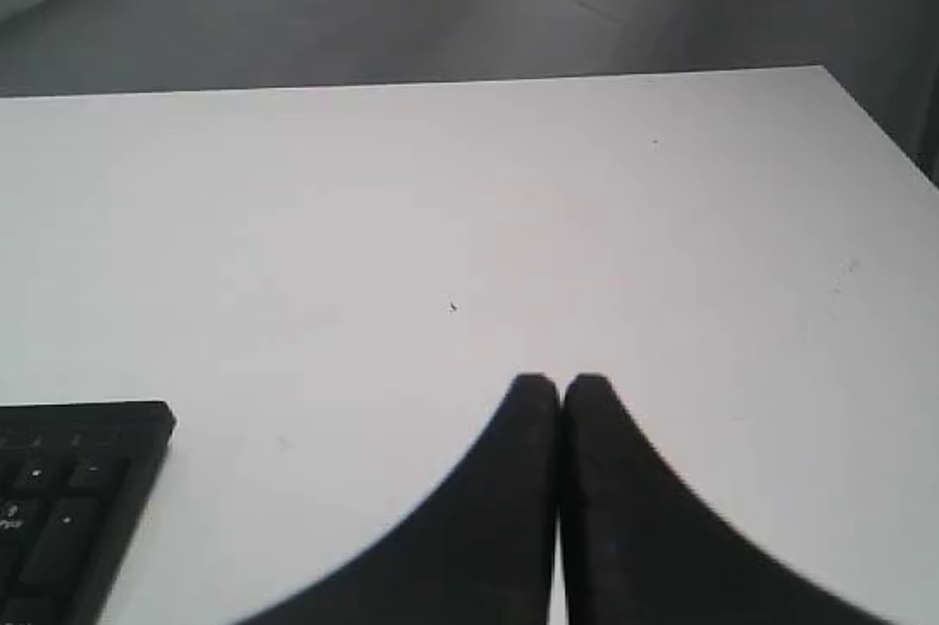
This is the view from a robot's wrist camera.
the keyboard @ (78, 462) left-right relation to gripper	Left
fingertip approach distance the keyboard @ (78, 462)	5.8 inches
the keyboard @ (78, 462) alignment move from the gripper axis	Left by 6.3 inches / down by 3.8 inches
